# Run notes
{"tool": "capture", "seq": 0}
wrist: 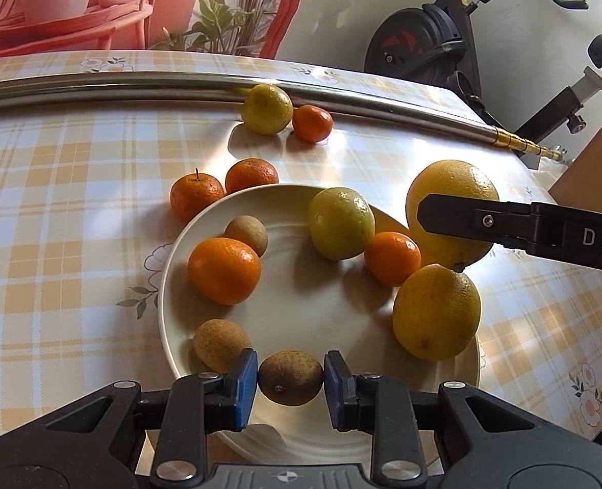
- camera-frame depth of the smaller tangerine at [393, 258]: 24.6 centimetres
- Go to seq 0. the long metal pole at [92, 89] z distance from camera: 28.4 centimetres
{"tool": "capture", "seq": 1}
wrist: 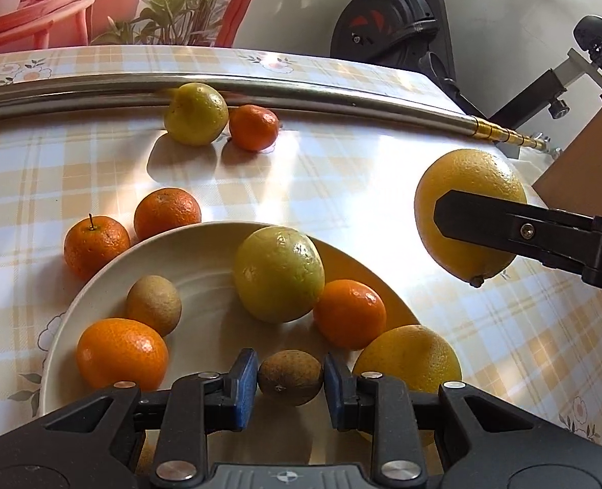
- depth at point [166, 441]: 6.6 centimetres
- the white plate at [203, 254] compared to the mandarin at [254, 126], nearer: the white plate
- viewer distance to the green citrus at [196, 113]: 24.4 centimetres
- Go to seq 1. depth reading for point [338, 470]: 5.9 centimetres
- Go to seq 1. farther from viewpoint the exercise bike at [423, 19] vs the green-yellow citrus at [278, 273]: the exercise bike
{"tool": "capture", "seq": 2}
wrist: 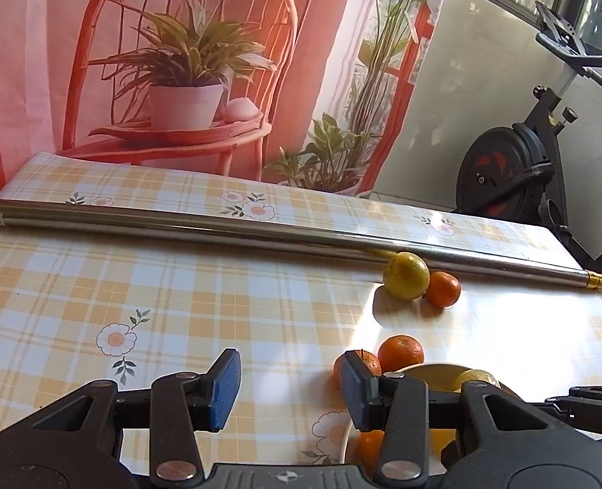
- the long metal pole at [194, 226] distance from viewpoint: 34.8 centimetres
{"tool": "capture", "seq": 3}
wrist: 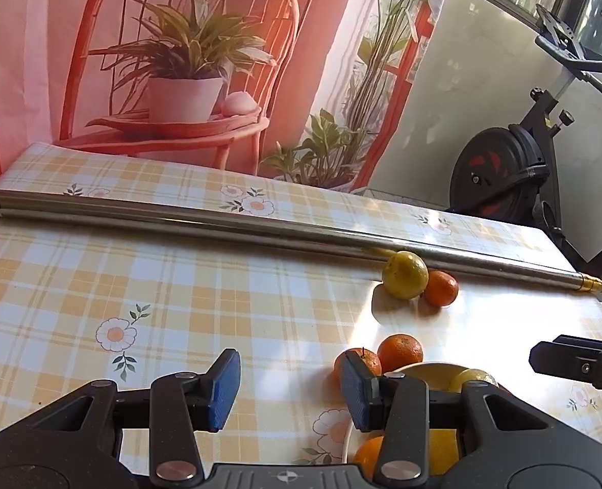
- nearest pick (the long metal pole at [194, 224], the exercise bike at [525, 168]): the long metal pole
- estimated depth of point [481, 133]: 136.7 centimetres
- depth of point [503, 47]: 126.7 centimetres
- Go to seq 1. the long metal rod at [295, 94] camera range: 32.9 centimetres
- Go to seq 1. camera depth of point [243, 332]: 18.9 centimetres
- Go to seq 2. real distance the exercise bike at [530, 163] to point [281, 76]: 91.8 centimetres
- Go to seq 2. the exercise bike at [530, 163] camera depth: 111.4 centimetres
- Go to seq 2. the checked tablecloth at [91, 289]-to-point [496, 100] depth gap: 111.9 centimetres
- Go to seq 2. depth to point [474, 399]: 8.2 centimetres
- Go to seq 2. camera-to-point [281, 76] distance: 70.4 centimetres
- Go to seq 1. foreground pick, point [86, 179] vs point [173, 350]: point [173, 350]
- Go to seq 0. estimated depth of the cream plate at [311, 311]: 22.9 centimetres
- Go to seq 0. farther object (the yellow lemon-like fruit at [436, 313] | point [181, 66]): point [181, 66]
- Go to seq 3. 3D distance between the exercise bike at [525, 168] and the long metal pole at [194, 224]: 118.2 centimetres
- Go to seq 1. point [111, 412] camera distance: 7.5 centimetres
